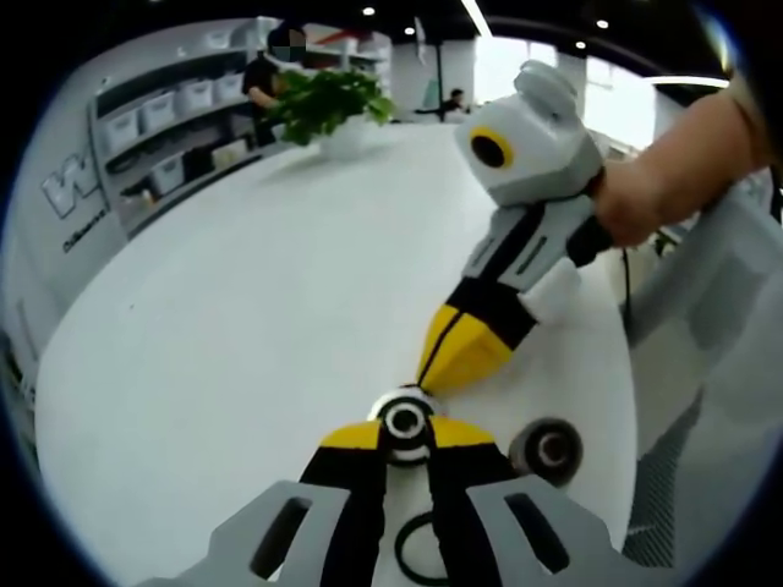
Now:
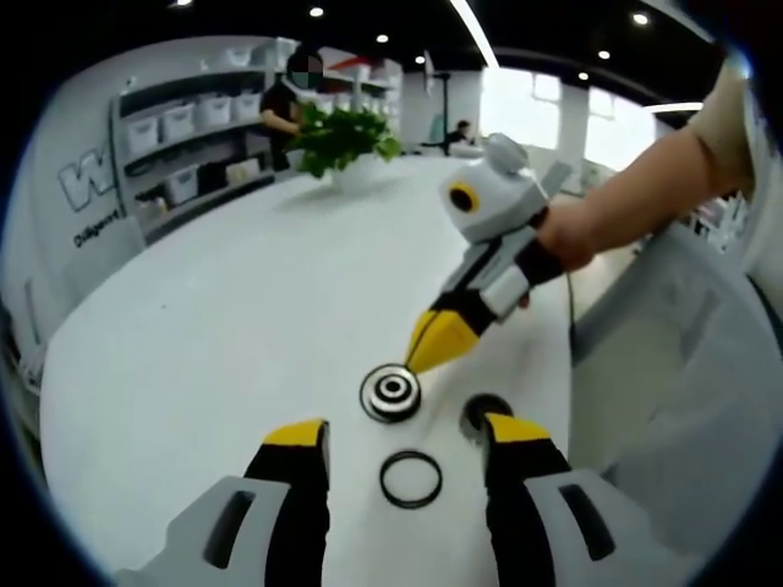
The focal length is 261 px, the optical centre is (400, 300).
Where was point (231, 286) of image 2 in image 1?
[200, 276]
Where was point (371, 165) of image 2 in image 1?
[362, 129]
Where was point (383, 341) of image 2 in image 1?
[386, 341]
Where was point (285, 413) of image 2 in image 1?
[256, 455]
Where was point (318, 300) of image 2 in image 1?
[298, 285]
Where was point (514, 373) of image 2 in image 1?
[568, 379]
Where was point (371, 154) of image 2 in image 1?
[361, 116]
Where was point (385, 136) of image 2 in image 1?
[378, 96]
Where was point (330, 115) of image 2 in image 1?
[314, 78]
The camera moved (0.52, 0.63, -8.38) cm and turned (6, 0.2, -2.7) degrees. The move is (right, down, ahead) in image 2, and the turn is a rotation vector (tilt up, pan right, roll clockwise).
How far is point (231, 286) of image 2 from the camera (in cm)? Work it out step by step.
In image 1: (200, 276)
Lens distortion: too large to triangulate
Estimated depth ≈ 36.0 cm
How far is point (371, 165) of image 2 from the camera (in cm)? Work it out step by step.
In image 1: (362, 129)
Lens distortion: too large to triangulate
Estimated depth ≈ 74.0 cm
